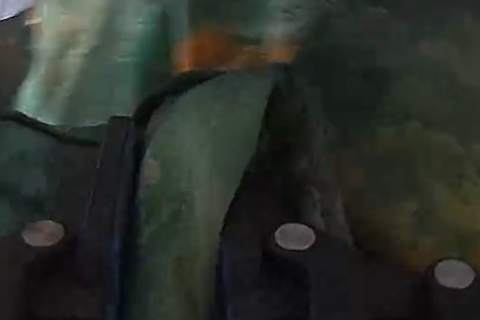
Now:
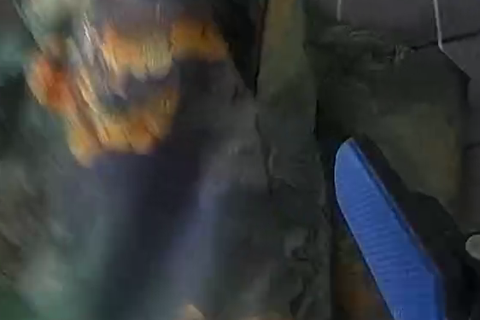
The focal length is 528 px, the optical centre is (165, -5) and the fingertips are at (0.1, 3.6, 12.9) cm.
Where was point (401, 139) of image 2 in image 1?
[444, 65]
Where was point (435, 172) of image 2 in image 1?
out of view
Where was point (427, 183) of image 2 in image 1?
out of view
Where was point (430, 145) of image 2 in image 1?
out of view
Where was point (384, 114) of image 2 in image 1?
[417, 41]
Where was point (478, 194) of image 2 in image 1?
out of view
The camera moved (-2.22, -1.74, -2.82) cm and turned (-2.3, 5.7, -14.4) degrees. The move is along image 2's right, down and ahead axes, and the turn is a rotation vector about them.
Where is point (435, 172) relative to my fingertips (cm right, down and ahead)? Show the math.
Match in image 1: out of view, so can't triangulate
Estimated depth ≈ 15.5 cm
Right of the camera ≈ 9.1 cm
Down from the camera ≈ 6.0 cm
Offset = (right, down, depth) - fingertips = (9.1, 6.0, 15.5) - (0.1, 3.6, 12.9) = (9.0, 2.4, 2.6) cm
Between the fingers? no
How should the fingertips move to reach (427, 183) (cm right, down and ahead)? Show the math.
Match in image 1: out of view, so can't triangulate
Estimated depth ≈ 15.4 cm
Right of the camera ≈ 8.8 cm
Down from the camera ≈ 6.3 cm
Offset = (right, down, depth) - fingertips = (8.8, 6.3, 15.4) - (0.1, 3.6, 12.9) = (8.7, 2.7, 2.5) cm
Between the fingers? no
